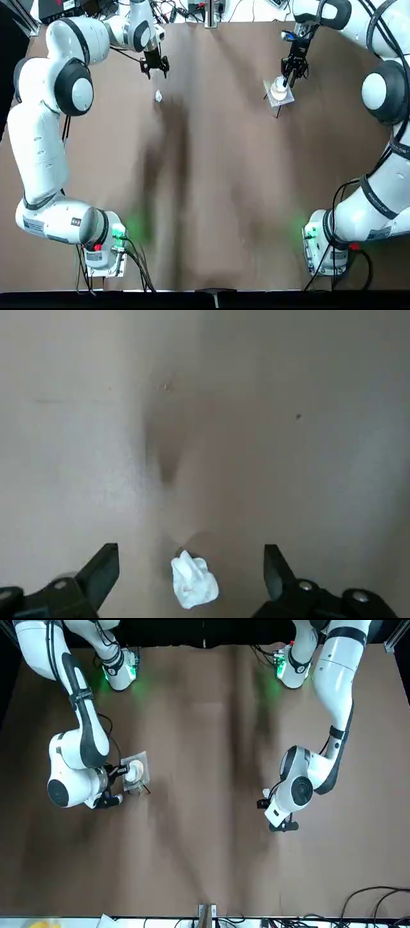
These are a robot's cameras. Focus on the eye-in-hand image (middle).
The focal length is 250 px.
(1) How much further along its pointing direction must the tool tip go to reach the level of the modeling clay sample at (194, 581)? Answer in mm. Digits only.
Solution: 45
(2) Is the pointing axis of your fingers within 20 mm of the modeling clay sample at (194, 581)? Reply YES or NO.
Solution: NO
